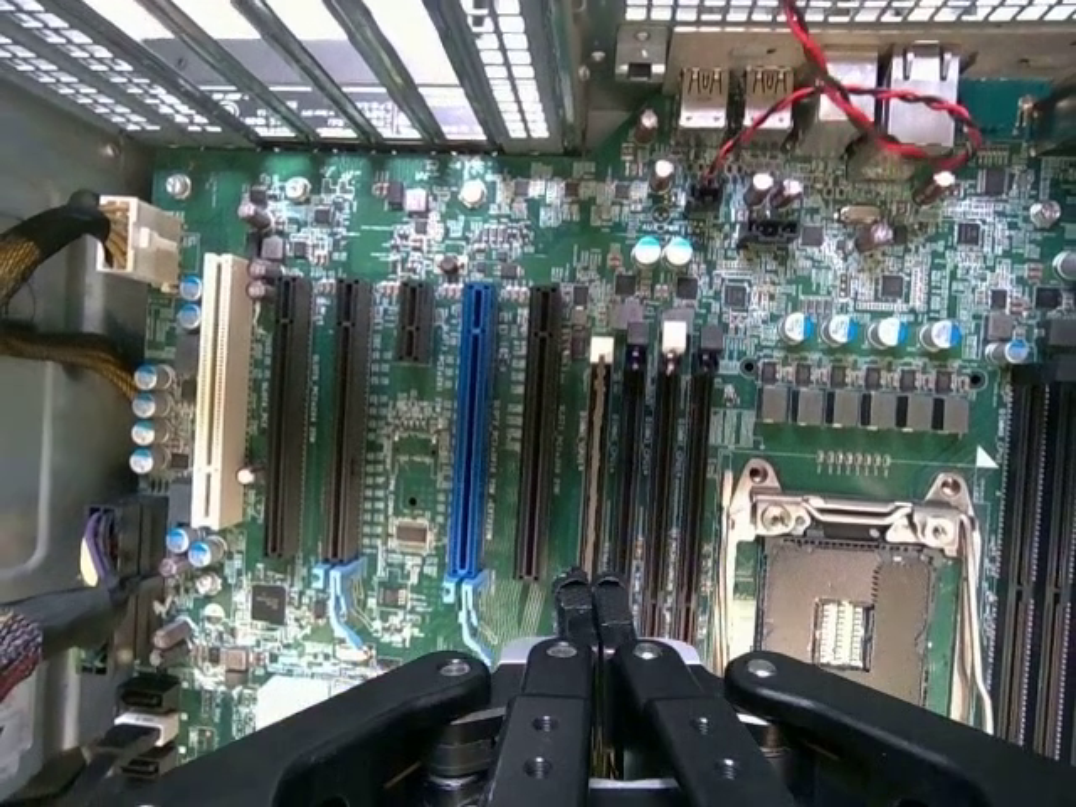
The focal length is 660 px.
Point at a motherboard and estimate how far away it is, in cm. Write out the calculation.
Location: (446, 379)
Opposite edges: (136, 439), (1009, 402)
Size in the image = √((1009 - 136)² + (439 - 402)²) = 874 px
Physical size ≈ 27.1 cm
Depth = focal length · physical size / size in the image = 660 · 27.1 / 874 = 20.5 cm
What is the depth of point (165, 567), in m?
0.21
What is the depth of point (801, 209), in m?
0.20
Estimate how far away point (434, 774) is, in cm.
9.9
